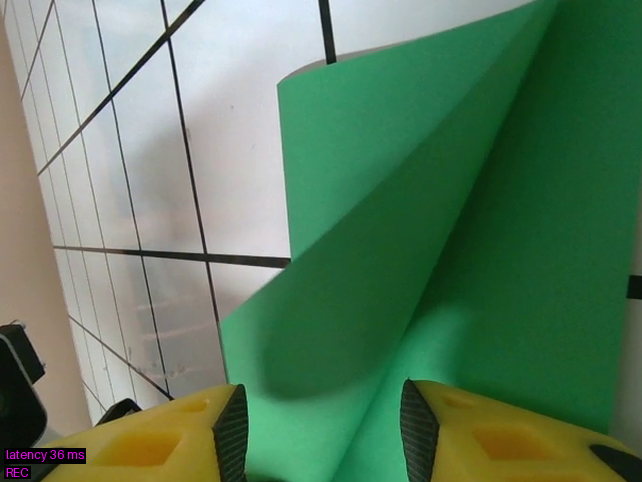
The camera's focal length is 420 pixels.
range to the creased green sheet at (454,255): 4 inches.
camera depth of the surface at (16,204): 23 inches.
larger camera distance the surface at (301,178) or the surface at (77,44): The surface at (77,44).
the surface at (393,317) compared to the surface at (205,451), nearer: The surface at (205,451).
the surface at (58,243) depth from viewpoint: 21 inches.
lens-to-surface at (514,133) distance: 3 inches.
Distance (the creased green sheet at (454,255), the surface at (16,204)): 27 inches.
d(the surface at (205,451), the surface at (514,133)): 3 inches.
